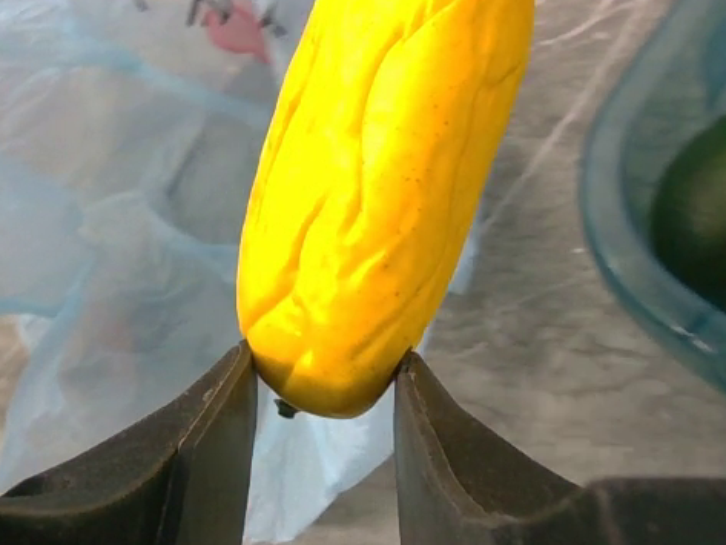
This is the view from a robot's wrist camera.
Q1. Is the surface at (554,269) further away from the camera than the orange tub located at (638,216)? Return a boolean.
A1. I can't see the orange tub here.

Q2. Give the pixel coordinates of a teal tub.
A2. (671,318)

